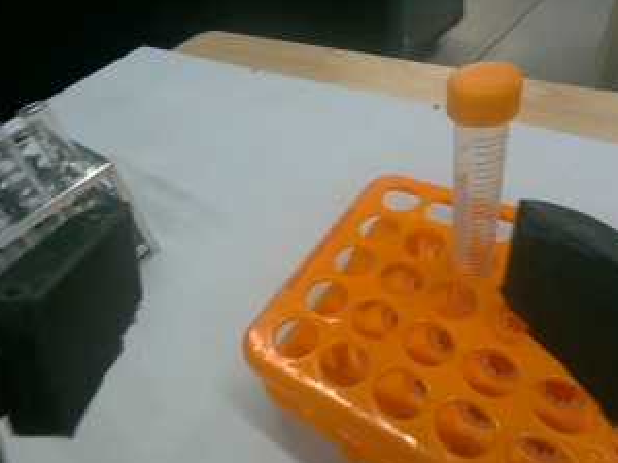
- Depth of the spot at pixel (293, 163) from the viewer?
- 338 mm
- How much extra depth does the spot at pixel (448, 157) have over the spot at pixel (518, 301)?
- 218 mm
- camera to the spot at pixel (588, 322) distance pls
- 80 mm
- For this image, determine the depth of the spot at pixel (571, 33).
- 1768 mm
- So how far away from us is the spot at pixel (464, 91) in this picture?
- 132 mm
- How far are the spot at pixel (293, 163) and the spot at pixel (518, 301) from each other?
- 255 mm
- How far off is the spot at pixel (69, 441) from whoever took this picture?
- 210 mm
- Can you estimate how far the spot at pixel (571, 33) is from the spot at pixel (448, 157)?
- 1864 mm
